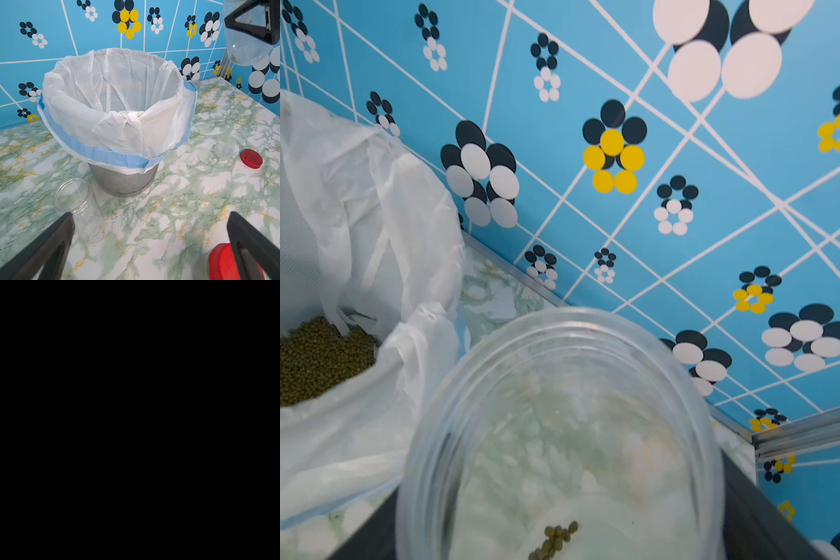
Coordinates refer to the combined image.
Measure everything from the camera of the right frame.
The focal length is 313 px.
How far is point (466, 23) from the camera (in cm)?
40.5
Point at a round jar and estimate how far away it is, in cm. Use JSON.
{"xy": [564, 411], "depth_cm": 10.9}
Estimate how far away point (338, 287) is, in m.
0.377
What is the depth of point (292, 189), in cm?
27.7
